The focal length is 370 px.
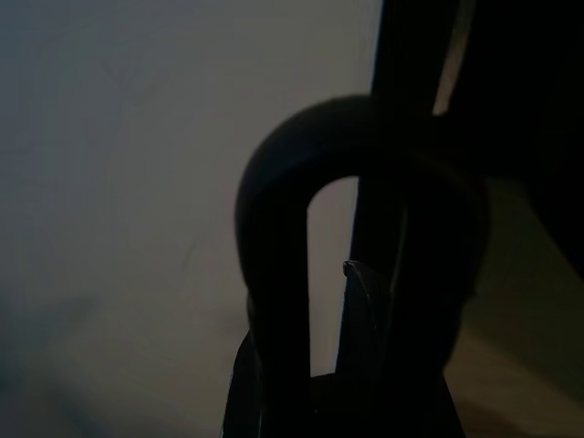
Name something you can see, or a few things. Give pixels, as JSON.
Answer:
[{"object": "dark loop handle", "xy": [274, 229]}]

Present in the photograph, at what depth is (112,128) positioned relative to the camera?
0.239 metres

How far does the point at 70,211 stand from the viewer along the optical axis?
0.274 metres

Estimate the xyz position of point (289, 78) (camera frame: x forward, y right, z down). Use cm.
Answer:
(20.8, -0.1, -7.7)

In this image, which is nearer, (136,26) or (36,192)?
(136,26)

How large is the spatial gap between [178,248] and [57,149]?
0.106m

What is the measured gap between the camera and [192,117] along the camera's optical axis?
0.750 feet

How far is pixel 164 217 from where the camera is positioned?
27.3cm

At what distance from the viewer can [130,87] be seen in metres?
0.223

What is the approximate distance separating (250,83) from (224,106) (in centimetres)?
2.2

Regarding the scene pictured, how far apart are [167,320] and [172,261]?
0.069 meters

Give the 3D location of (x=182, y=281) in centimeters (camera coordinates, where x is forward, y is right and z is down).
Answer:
(30.1, -8.9, 5.4)

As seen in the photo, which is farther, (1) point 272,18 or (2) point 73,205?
(2) point 73,205

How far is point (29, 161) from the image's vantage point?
256 millimetres

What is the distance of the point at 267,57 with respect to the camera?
203 mm

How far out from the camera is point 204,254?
0.935ft

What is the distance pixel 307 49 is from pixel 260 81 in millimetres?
31
